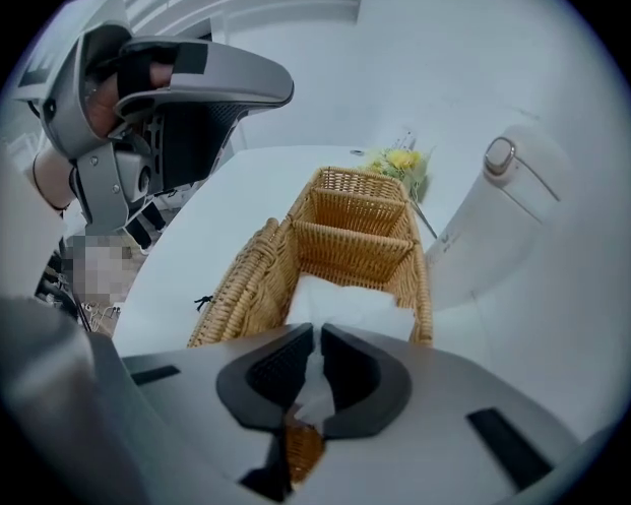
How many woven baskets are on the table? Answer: Just one
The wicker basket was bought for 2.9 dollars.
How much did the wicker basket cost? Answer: The wicker basket cost 2.9 dollars.
Can you tell how far pixel (383, 232) is from the camera? Answer: approximately 20.2 centimeters
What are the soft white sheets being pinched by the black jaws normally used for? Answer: Wiping hands, faces or spills
Is pixel (202, 298) less than 10 centimeters away from where the picture was taken? Answer: no
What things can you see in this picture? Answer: There is a wicker basket with white tissues, some yellow flowers, a white bottle, a white table, and grey and black grippers, one with a hand in it.
How far away does the basket at (353, 208) sit from the point where this was shot? Answer: approximately 19.0 centimeters
